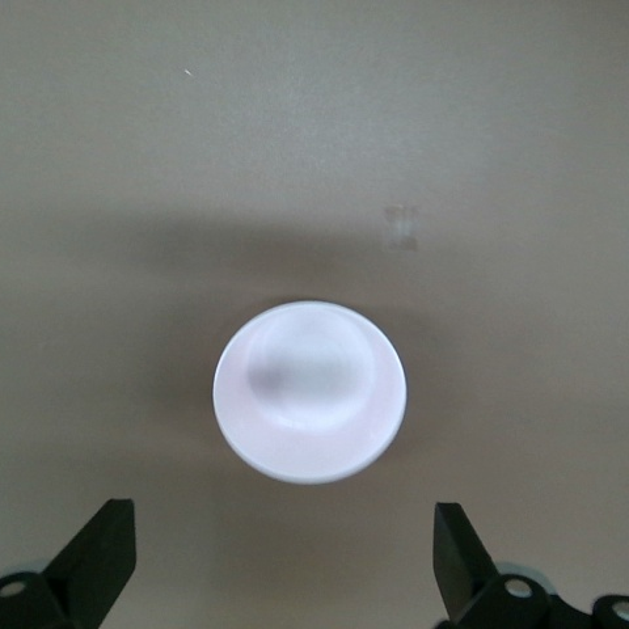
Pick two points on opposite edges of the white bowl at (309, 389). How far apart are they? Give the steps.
Physical span ≈ 12.5 cm
Edge pixels: (309, 302), (309, 482)
Span in pixels = 482 − 302 = 180 px
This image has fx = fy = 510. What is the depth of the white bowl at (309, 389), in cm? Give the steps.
Distance = focal length × physical span ÷ span in pixels = 510 × 12.5 ÷ 180 = 35.4 cm
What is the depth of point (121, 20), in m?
0.299
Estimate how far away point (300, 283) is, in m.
0.344
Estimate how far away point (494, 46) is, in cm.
30.7
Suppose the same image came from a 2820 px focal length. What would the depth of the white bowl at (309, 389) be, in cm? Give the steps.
Distance = focal length × physical span ÷ span in pixels = 2820 × 12.5 ÷ 180 = 195.8 cm
